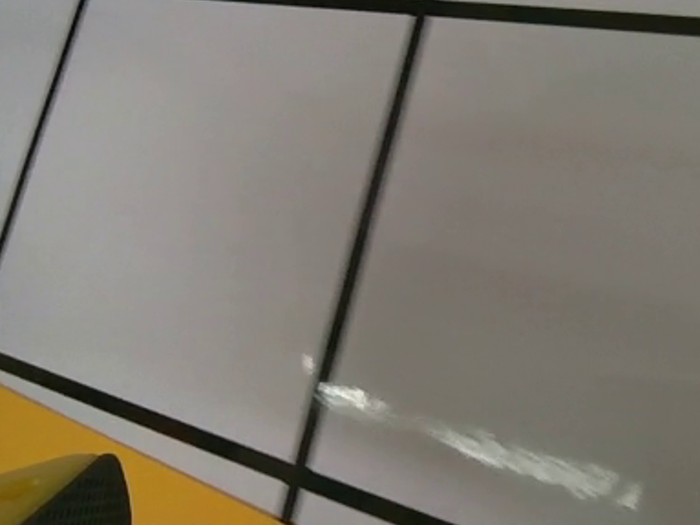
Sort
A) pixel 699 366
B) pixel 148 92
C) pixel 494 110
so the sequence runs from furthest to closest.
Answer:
1. pixel 148 92
2. pixel 494 110
3. pixel 699 366

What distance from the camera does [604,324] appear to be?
0.411 feet

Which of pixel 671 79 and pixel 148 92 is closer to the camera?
pixel 671 79

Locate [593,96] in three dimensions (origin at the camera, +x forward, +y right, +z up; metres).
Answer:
(0.133, 0.046, 0.032)

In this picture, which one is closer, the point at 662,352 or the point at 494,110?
the point at 662,352

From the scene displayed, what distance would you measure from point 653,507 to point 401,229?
6.7 centimetres

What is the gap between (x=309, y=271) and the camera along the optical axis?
5.98 inches

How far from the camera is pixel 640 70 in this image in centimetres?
13.0

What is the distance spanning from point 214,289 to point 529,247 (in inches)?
2.73

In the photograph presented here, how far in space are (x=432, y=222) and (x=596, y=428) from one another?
0.049m

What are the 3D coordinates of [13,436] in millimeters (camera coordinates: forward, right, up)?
(178, -79, -41)

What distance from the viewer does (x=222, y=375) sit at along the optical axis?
0.513 ft

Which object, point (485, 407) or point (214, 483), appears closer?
point (485, 407)

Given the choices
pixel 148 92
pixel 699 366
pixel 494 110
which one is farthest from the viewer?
pixel 148 92

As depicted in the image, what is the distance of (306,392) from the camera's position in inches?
5.80

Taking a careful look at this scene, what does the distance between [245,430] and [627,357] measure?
7.7 cm

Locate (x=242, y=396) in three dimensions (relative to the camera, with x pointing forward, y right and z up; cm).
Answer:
(15.3, -2.2, -2.8)

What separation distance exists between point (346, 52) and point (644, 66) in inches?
2.50

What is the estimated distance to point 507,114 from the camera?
0.140m

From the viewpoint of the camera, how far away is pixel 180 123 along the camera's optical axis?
0.571 feet

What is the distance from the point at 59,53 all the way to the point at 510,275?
0.138 metres

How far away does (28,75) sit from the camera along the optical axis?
0.200 metres

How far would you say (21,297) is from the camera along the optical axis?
0.608 ft
